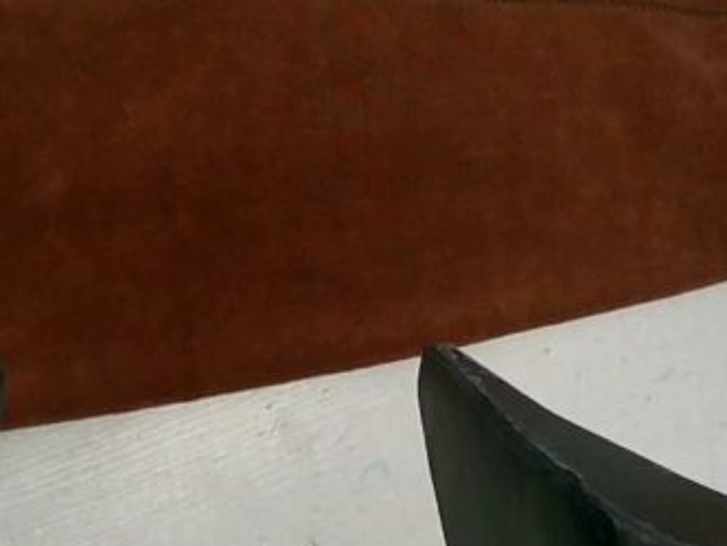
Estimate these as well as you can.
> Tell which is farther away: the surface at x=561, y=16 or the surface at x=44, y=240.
surface at x=561, y=16
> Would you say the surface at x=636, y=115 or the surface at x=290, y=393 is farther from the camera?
surface at x=636, y=115
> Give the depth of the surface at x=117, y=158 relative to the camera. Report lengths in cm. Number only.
27.7
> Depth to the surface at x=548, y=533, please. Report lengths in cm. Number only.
9.3
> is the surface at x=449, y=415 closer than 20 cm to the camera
Yes
